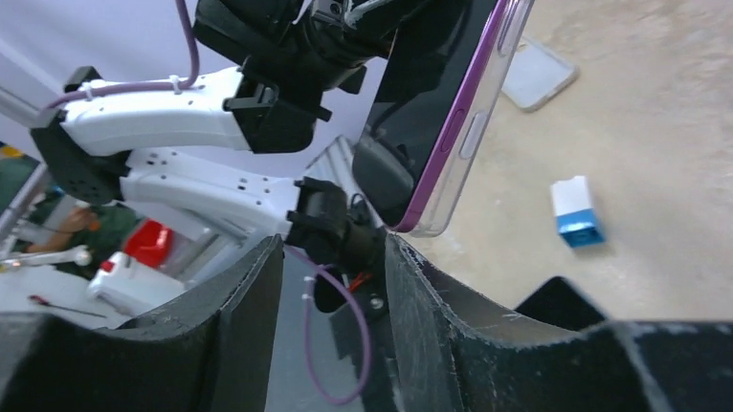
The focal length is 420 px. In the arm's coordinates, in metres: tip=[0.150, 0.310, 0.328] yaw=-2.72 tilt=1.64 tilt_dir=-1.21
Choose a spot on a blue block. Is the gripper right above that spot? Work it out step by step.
Blue block: at (579, 230)
Where the gripper would land: below the image
Offset right in the image ≈ 0.063 m
Offset up in the image ≈ 0.168 m
Image right, in the arm's axes = (cos(yaw), sin(yaw)) = (cos(-2.72), sin(-2.72)) = (-0.912, -0.409)
Image up, in the arm's axes = (-sin(yaw), cos(yaw)) = (0.409, -0.912)
Move = offset right × image right + offset up × image up = 0.063 × (-0.912, -0.409) + 0.168 × (0.409, -0.912) = (0.011, -0.179) m
Target = tip + move = (0.150, 0.310) + (0.011, -0.179) = (0.161, 0.131) m
Length of the move = √(0.011² + (-0.179)²) = 0.179 m
Lined up (within 0.02 m)? 0.179 ≥ 0.02, so no
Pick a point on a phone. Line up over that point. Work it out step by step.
Phone: at (457, 39)
Where the gripper would land: below the image
Offset right in the image ≈ 0.075 m
Offset up in the image ≈ 0.063 m
Image right, in the arm's axes = (cos(yaw), sin(yaw)) = (cos(-2.72), sin(-2.72)) = (-0.912, -0.409)
Image up, in the arm's axes = (-sin(yaw), cos(yaw)) = (0.409, -0.912)
Move = offset right × image right + offset up × image up = 0.075 × (-0.912, -0.409) + 0.063 × (0.409, -0.912) = (-0.043, -0.088) m
Target = tip + move = (0.150, 0.310) + (-0.043, -0.088) = (0.107, 0.222) m
Length of the move = √((-0.043)² + (-0.088)²) = 0.098 m
Already lined up (within 0.02 m)? 0.098 ≥ 0.02, so no
